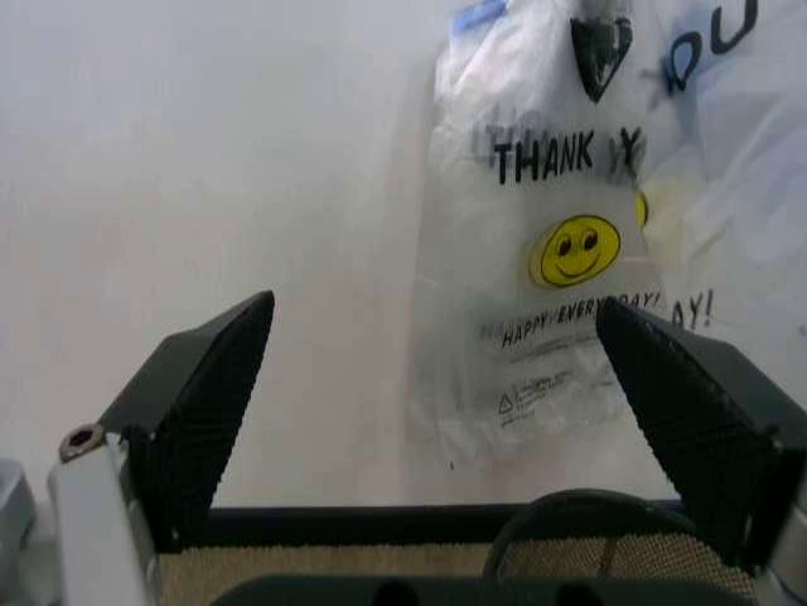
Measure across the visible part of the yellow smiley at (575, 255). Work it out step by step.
Actual size ≈ 6.6 cm
Opposite edges: (560, 225), (587, 279)
Apparent size = √((587 − 560)² + (279 − 225)²) = 60 px
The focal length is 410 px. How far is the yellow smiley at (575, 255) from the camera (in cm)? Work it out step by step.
Depth = focal length × actual size / apparent size = 410 × 6.6 / 60 = 45.1 cm
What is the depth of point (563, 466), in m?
0.605
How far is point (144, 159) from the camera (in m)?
0.424
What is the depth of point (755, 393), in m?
0.080
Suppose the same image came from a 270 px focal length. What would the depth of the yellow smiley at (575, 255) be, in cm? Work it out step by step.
Depth = focal length × actual size / apparent size = 270 × 6.6 / 60 = 29.7 cm
